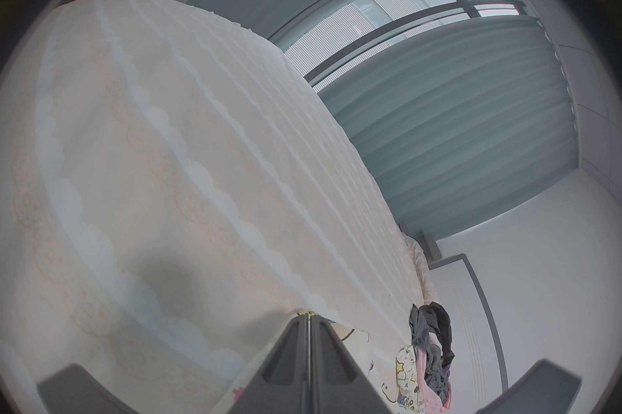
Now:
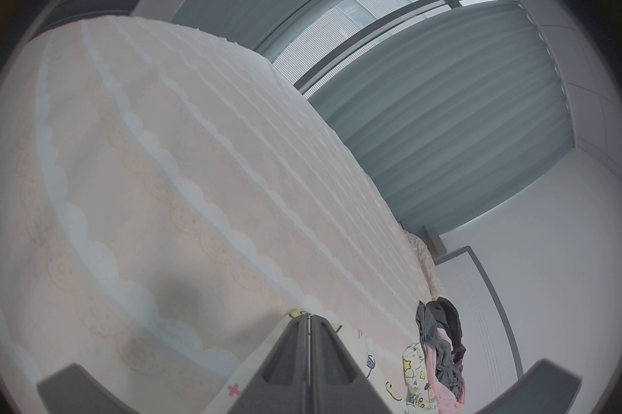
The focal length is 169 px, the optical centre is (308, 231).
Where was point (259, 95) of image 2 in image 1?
[271, 83]
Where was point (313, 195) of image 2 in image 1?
[321, 190]
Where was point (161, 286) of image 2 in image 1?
[163, 279]
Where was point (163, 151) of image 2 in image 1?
[171, 130]
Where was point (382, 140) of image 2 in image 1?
[388, 141]
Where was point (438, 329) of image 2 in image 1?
[430, 334]
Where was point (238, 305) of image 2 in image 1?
[246, 303]
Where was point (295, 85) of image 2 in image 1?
[305, 77]
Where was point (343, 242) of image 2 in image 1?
[348, 240]
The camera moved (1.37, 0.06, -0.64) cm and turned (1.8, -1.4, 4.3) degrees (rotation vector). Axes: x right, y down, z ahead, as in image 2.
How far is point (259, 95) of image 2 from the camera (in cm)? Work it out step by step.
Same point in image 1: (271, 83)
Lens distortion: too large to triangulate
Estimated depth ≈ 30.5 cm
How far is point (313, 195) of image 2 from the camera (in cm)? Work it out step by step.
Same point in image 1: (321, 190)
Lens distortion: small
With the camera's turn undone = (321, 190) rotated by (-1.8, 1.4, -4.3) degrees = (322, 194)
Shift in x = 322 - 313 = 9 px, too small to triangulate
Estimated depth ≈ 26.0 cm
